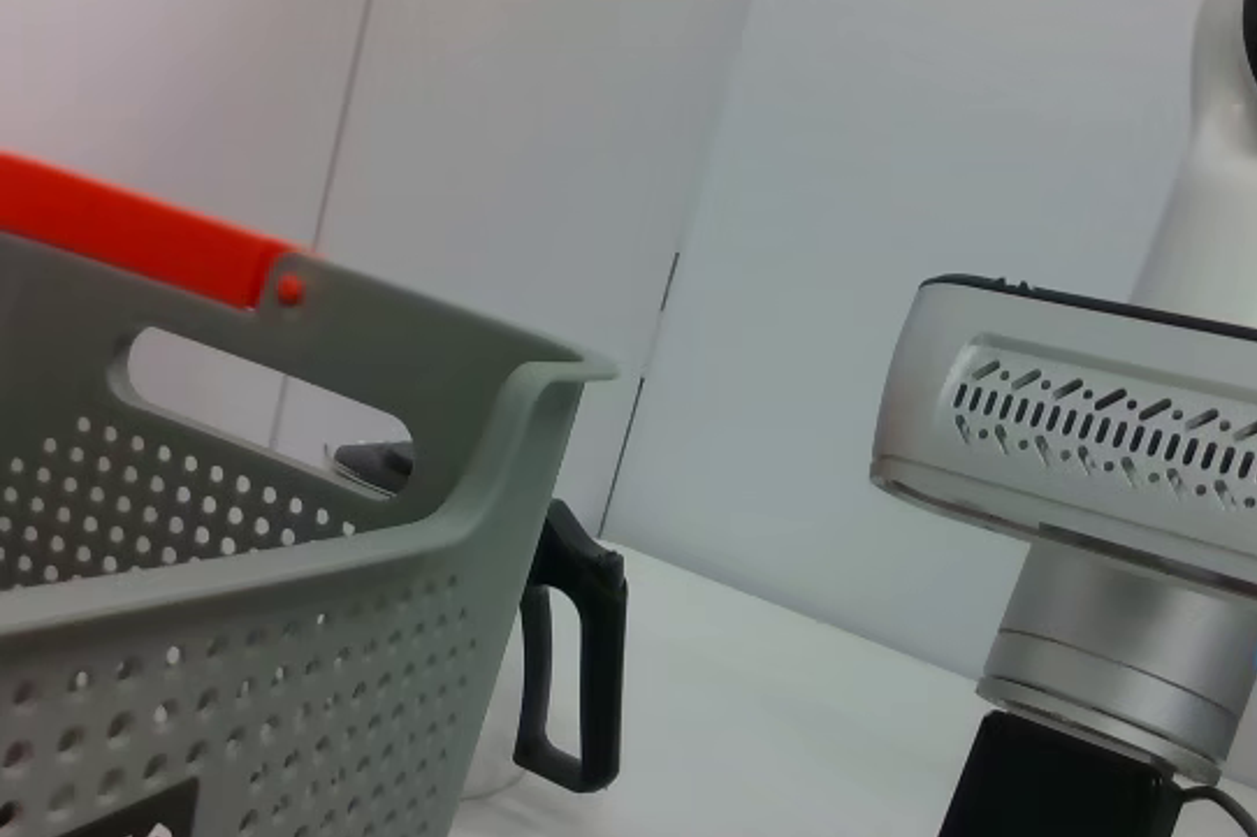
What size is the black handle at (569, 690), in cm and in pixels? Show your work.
Actual size ≈ 9.9 cm
Endpoints: (565, 786), (577, 522)
Size in pixels = sqrt((577 - 565)^2 + (786 - 522)^2) = 264 px
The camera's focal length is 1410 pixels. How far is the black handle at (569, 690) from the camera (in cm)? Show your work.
Distance from the camera = focal length * actual size / size in pixels = 1410 * 9.9 / 264 = 52.9 cm
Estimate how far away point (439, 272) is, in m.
0.722
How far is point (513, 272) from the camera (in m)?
0.786
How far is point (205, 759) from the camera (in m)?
0.259
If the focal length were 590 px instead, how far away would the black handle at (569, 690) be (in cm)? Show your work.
Distance from the camera = focal length * actual size / size in pixels = 590 * 9.9 / 264 = 22.1 cm
